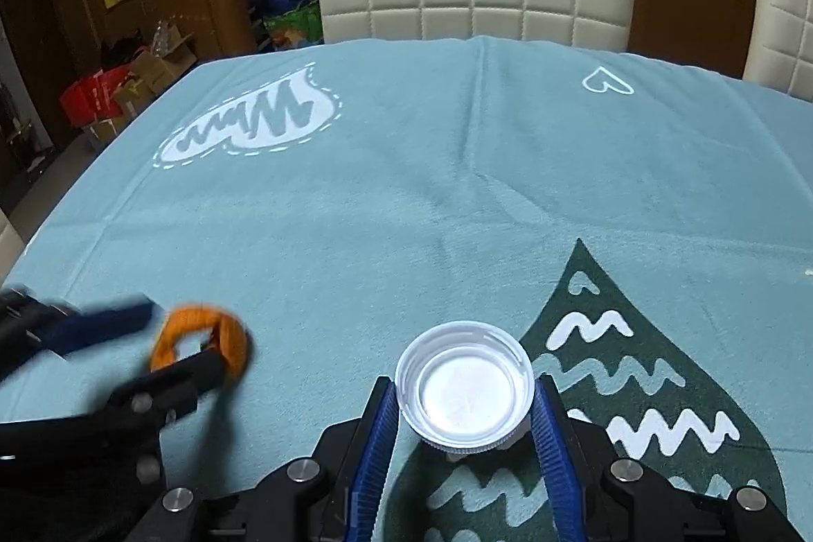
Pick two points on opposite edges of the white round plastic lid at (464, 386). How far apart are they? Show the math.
Physical size ≈ 4.0 cm
Endpoints: (454, 322), (476, 451)
Size in the image = sqrt((476 - 454)^2 + (451 - 322)^2) = 131 px
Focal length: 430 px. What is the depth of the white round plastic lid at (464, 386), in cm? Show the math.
Distance from the camera = focal length * physical size / size in the image = 430 * 4.0 / 131 = 13.1 cm
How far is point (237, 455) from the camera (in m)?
0.14
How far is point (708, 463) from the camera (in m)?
0.13
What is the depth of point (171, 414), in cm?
11.2
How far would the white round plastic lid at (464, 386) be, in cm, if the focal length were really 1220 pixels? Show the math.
Distance from the camera = focal length * physical size / size in the image = 1220 * 4.0 / 131 = 37.3 cm
